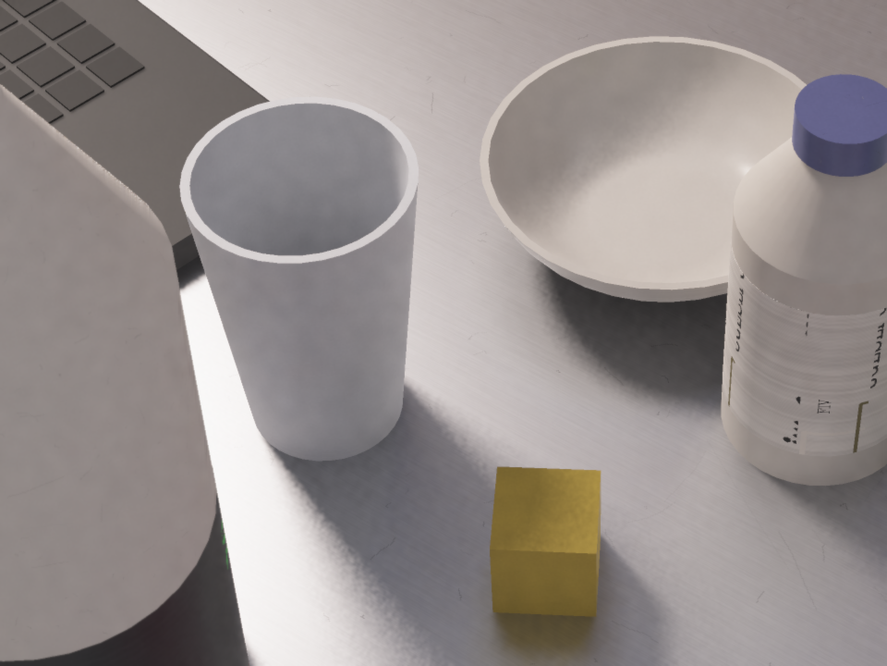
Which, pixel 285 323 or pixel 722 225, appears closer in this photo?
pixel 285 323

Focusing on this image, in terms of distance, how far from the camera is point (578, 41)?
0.926 meters

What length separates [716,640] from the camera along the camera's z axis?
2.410 ft

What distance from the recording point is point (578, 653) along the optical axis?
2.408 feet

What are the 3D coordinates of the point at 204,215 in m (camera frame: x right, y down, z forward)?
(-0.075, -0.036, 0.746)

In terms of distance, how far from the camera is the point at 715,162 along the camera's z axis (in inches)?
34.29

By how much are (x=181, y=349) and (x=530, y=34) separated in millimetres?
425

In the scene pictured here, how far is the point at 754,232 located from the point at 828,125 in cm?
4.3

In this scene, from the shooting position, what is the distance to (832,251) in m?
0.702

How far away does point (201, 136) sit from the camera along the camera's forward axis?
882mm

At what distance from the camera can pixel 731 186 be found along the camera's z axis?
863mm

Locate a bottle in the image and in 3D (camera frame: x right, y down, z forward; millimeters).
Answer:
[812,293], at (109, -12, 709)

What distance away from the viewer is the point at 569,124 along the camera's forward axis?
87.3cm

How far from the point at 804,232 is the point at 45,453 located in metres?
0.281

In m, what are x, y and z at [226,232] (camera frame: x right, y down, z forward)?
(-0.069, -0.032, 0.765)

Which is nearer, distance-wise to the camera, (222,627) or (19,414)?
(19,414)

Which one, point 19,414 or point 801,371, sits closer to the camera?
point 19,414

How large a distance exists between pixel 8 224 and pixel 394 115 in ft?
1.402

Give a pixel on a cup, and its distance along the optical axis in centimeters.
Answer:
(316, 307), 72.3 centimeters
